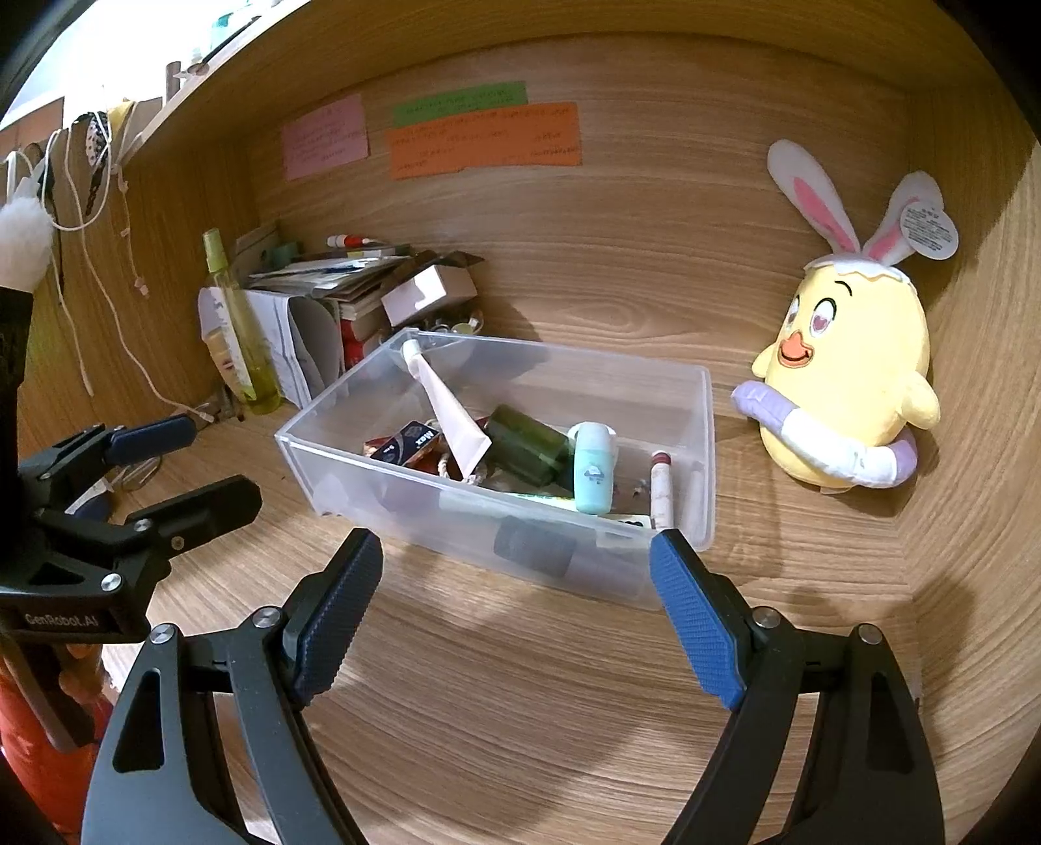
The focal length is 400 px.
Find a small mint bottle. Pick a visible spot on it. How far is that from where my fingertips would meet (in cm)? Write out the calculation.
Where the fingertips would meet: pixel (515, 542), depth ≈ 12.9 cm
Small mint bottle: pixel (594, 468), depth ≈ 24.2 cm
Ahead = object depth - fingertip depth = 24.2 - 12.9 = 11.3 cm
Right of the fingertips ≈ 4.9 cm
Down from the fingertips ≈ -1.4 cm
Total distance = √(ahead² + right² + down²) = √(11.3² + 4.9² + (-1.4)²) = 12.4 cm
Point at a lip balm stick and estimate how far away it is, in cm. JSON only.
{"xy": [661, 488], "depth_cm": 25.5}
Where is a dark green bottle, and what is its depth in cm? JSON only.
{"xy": [527, 442], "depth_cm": 26.0}
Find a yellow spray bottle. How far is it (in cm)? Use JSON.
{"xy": [238, 345], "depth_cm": 34.9}
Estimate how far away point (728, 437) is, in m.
0.316
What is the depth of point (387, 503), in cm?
22.8
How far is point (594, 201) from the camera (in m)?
0.320
